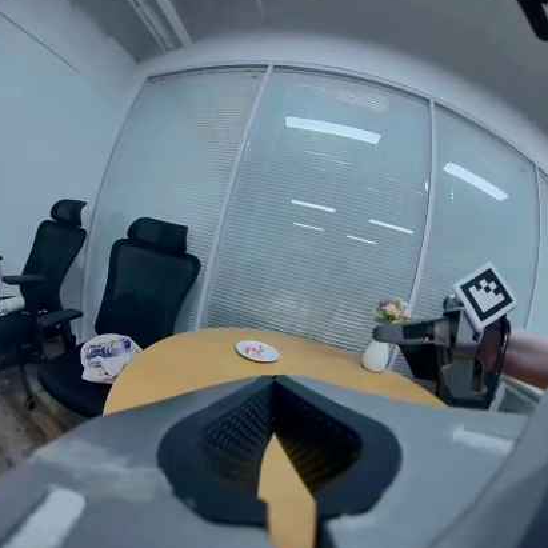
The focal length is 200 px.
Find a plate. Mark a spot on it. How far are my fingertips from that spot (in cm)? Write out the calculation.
Where the fingertips would meet: at (278, 363), depth ≈ 11.0 cm
Plate: at (259, 352), depth ≈ 67.6 cm
Forward = object depth − fingertip depth = 67.6 − 11.0 = 56.6 cm
Right of the fingertips ≈ -2.6 cm
Down from the fingertips ≈ 23.5 cm
Straight-line distance = √(forward² + right² + down²) = √(56.6² + (-2.6)² + 23.5²) = 61.3 cm
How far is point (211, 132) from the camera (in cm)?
108.9
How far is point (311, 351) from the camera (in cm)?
82.7
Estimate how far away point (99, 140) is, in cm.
115.5
